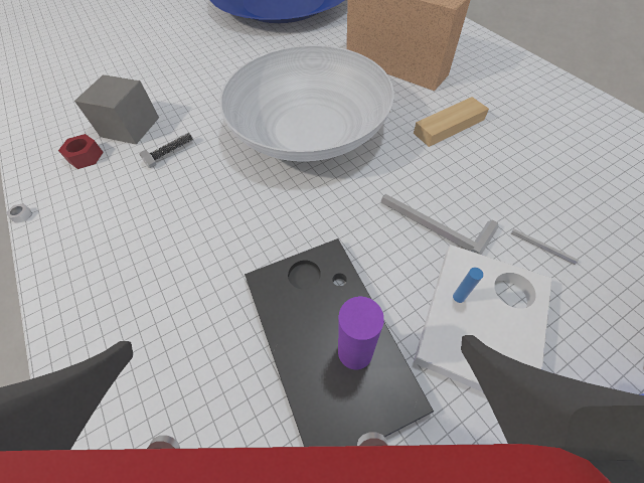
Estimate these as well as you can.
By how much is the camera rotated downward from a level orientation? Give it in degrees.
57 degrees
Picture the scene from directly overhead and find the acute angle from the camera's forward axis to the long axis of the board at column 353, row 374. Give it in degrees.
20 degrees
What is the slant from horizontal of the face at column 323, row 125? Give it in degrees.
0 degrees
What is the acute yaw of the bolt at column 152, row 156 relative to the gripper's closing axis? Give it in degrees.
41 degrees
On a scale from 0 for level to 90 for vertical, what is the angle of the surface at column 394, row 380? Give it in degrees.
0 degrees
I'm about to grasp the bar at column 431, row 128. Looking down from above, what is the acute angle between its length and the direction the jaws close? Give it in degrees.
30 degrees
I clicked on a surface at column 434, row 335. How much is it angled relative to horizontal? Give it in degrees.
0 degrees
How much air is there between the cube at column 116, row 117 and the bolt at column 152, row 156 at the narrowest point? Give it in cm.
2.5 centimetres
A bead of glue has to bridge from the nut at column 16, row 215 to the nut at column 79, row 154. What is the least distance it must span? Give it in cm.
4.7 centimetres
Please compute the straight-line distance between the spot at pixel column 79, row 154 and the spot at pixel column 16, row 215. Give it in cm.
6.6 centimetres
